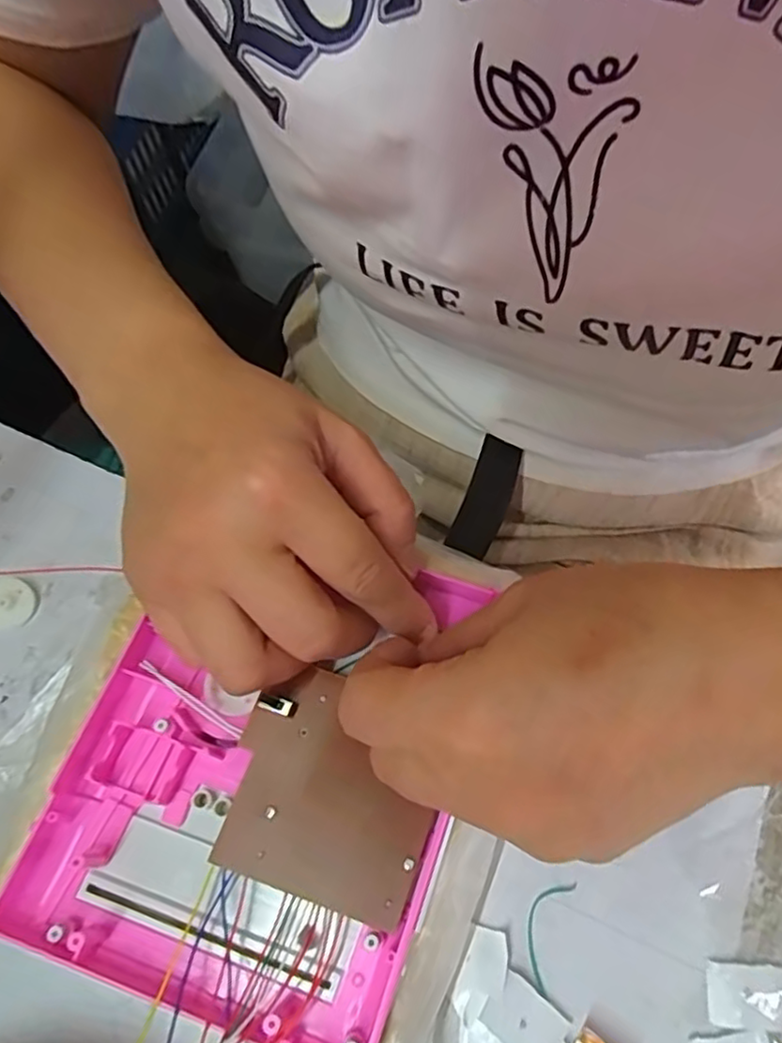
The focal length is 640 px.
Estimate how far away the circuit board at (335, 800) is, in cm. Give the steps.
Edges: (337, 672), (252, 880)
True size ≈ 7.8 cm
Apparent size = √((337 - 252)² + (880 - 672)²) = 225 px
Distance = focal length × true size / apparent size = 640 × 7.8 / 225 = 22.2 cm
